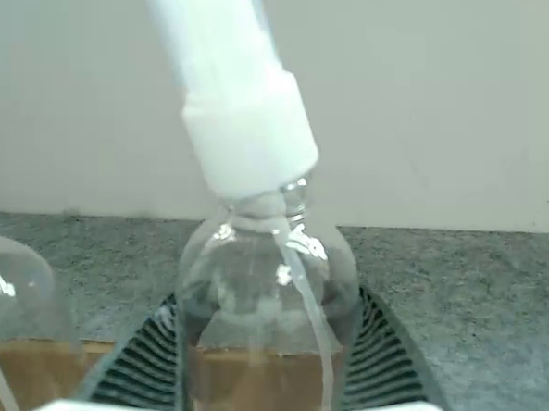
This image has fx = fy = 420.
Which object, the point at [355, 151] or the point at [160, 367], has more distance to the camera? Reply in plain English.
Answer:
For the point at [355, 151] versus the point at [160, 367], the deeper object is the point at [355, 151].
The point at [83, 129] — depth? Reply in plain English.
Answer:
The image puts the point at [83, 129] at a depth of 317 millimeters.
depth from camera for the point at [499, 309]
Reply in plain English.
Answer:
From the lens, the point at [499, 309] is about 212 millimeters away.
